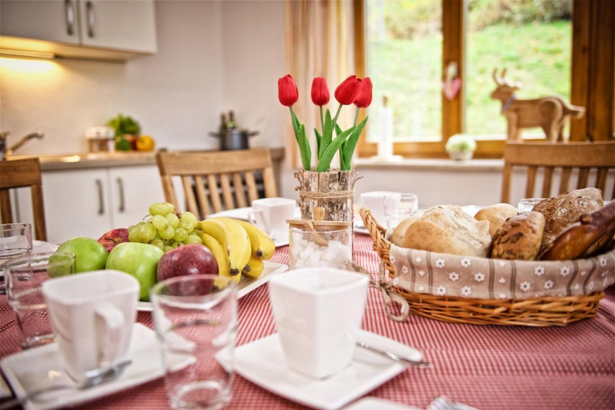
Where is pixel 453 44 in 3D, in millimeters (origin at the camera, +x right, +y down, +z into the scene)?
(830, -909, 2768)

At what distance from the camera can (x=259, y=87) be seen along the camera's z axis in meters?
3.62

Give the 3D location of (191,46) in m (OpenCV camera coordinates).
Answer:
(-0.87, -1.19, 3.67)

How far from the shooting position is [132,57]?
322 centimetres

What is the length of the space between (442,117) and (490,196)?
2.00ft

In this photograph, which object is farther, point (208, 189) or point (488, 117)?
point (208, 189)

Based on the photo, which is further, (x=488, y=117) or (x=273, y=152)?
(x=273, y=152)

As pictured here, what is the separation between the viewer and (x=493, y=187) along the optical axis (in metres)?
2.50

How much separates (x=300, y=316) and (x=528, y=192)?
4.72 feet

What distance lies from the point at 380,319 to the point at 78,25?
8.63 ft

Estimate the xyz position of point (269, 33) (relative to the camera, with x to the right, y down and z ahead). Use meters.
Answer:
(-0.27, -1.23, 3.50)

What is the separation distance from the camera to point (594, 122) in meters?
2.39

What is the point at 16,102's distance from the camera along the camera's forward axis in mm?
2854

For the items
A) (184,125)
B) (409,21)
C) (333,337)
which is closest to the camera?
(333,337)

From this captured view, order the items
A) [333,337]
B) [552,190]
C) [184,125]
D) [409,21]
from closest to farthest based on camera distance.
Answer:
[333,337]
[552,190]
[409,21]
[184,125]

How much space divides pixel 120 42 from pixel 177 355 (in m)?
2.78

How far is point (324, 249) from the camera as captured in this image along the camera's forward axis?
786mm

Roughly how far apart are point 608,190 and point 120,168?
8.16 ft

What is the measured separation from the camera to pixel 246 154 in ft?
6.30

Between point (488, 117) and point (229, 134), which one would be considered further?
point (229, 134)

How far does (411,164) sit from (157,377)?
238cm

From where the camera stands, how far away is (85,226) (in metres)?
2.62

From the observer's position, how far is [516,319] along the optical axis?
65cm
